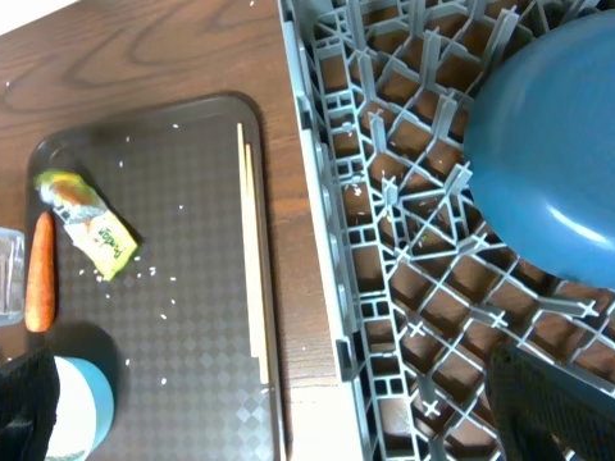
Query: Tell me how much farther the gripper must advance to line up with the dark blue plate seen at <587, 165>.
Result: It's 7.2 in.
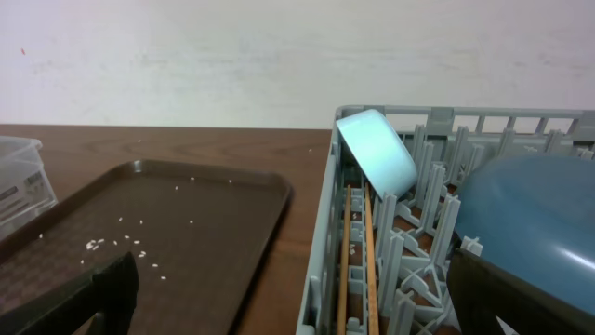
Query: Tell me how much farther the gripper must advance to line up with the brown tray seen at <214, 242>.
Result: It's 8.2 in.
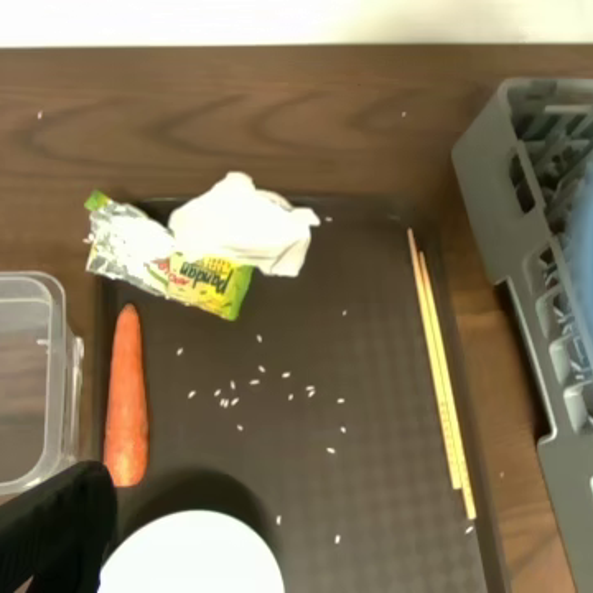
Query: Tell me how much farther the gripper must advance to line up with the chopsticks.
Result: It's 12.9 in.
